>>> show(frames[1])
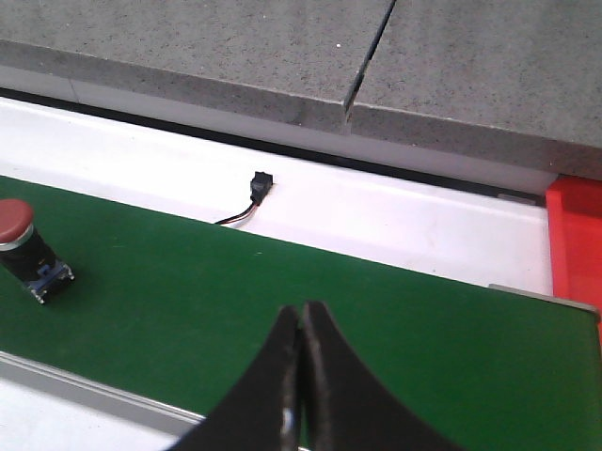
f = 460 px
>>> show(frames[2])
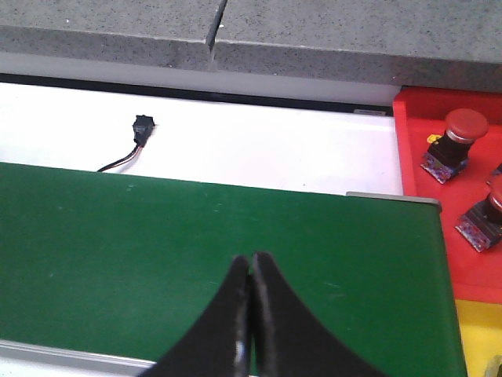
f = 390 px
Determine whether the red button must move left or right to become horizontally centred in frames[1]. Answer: Right
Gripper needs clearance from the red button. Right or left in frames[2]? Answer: Left
